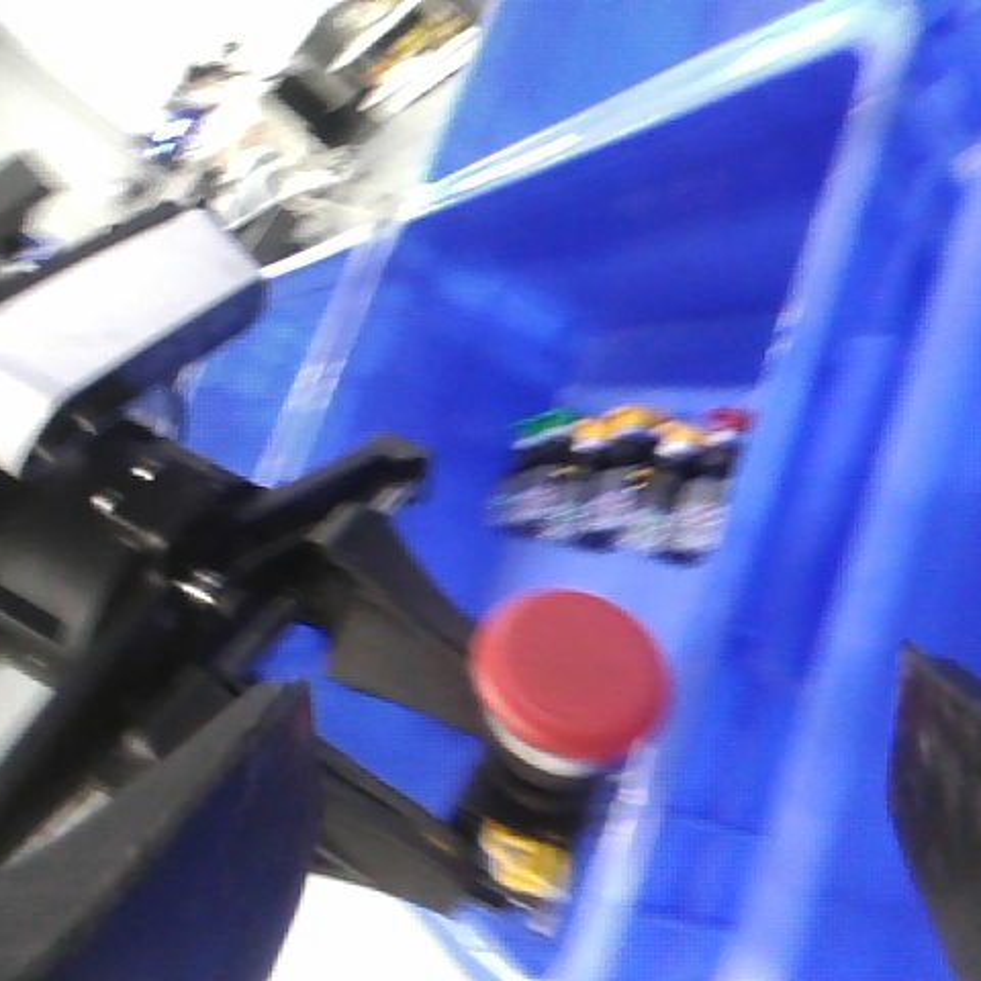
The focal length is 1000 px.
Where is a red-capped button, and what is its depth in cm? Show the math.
Position in the image: (569, 673)
Edge pixels: (501, 606), (634, 739)
Size in pixels = sqrt((634 - 501)**2 + (739 - 606)**2) = 188 px
Real size ~ 3.7 cm
Distance from the camera = focal length * real size / size in pixels = 1000 * 3.7 / 188 = 19.7 cm
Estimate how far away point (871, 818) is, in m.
0.21
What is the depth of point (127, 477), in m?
0.23
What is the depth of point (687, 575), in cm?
52.2
